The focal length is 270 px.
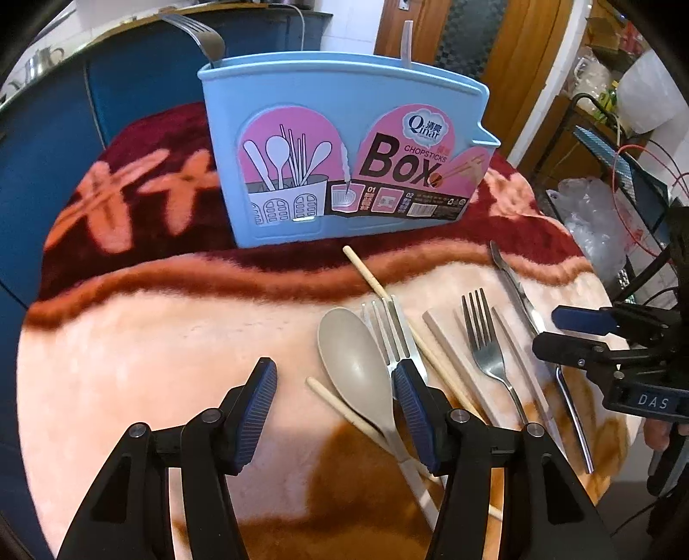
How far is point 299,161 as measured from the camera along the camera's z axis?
0.118 m

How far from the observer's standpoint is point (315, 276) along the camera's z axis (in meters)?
0.149

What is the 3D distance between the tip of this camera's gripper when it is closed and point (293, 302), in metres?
0.040

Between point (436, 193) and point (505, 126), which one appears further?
point (505, 126)

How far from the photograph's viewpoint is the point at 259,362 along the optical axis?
10.8 cm

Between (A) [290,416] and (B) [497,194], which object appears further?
(B) [497,194]

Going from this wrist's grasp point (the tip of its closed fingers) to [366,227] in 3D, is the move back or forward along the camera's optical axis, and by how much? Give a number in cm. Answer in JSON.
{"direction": "forward", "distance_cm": 3.8}

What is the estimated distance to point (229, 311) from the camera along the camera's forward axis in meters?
0.131

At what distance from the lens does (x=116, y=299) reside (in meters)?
0.121

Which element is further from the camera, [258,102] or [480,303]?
[480,303]

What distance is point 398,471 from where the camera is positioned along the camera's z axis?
10.3 centimetres

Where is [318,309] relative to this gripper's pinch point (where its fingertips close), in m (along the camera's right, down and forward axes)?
(-0.011, -0.027, 0.008)

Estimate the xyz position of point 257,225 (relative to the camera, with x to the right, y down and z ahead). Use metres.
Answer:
(-0.048, -0.041, 0.148)

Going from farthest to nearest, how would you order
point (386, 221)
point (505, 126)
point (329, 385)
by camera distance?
point (505, 126), point (386, 221), point (329, 385)

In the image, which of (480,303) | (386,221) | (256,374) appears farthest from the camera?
(386,221)

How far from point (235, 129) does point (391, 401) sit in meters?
0.142

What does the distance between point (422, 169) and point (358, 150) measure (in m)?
0.045

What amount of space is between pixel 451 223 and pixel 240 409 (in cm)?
19.4

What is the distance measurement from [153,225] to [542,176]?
0.761 metres

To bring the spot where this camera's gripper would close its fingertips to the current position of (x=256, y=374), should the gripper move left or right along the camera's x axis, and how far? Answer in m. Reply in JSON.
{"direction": "left", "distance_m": 0.033}

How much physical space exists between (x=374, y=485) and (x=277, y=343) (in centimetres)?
8.3

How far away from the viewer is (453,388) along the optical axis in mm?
125

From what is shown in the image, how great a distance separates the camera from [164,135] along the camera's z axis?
0.738ft

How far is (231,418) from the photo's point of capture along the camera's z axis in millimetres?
75

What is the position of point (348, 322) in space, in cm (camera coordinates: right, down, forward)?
(0.5, 1.4, 13.0)

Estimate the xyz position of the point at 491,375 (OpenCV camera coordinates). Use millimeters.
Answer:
(89, 47, 132)

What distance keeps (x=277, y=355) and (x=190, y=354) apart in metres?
0.045
